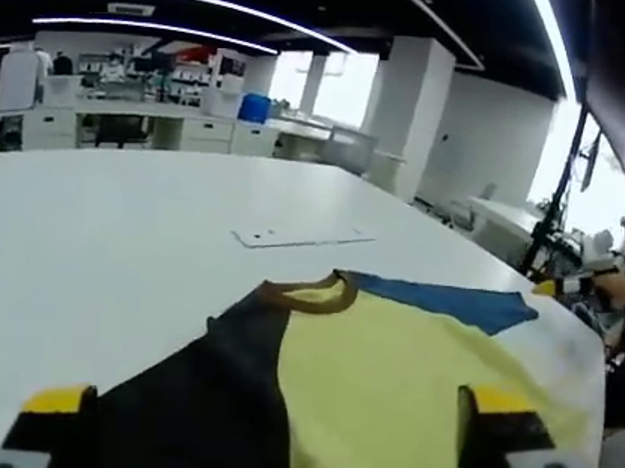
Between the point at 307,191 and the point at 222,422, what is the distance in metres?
0.686

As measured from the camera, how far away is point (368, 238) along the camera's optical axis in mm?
629

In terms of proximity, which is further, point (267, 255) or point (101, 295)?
point (267, 255)

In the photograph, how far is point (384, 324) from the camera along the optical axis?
0.363 meters

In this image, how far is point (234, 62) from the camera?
4.736 meters

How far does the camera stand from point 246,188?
706 millimetres

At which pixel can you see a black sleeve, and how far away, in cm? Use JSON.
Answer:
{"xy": [170, 440], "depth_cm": 16.0}

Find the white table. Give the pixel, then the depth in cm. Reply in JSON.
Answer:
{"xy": [5, 250], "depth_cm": 25.4}

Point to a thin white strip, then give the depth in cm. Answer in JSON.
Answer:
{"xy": [298, 237], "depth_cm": 53.7}

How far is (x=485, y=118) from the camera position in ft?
14.337

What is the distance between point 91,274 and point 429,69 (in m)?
4.724

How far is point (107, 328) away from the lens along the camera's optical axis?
230 mm

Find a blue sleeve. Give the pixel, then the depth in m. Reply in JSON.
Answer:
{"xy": [442, 300], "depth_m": 0.467}

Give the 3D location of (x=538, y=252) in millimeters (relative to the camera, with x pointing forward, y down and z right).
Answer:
(925, 46, 814)

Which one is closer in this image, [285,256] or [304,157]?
[285,256]

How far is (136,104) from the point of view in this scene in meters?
2.322

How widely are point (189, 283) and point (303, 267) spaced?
0.168m

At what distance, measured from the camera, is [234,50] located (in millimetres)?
6462

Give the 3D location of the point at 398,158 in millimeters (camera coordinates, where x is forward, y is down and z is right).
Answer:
(3886, -962, 1105)

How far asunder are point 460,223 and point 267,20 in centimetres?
523.7

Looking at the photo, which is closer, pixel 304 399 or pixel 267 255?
pixel 304 399

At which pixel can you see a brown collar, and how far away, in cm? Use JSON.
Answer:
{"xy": [306, 295], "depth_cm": 36.8}
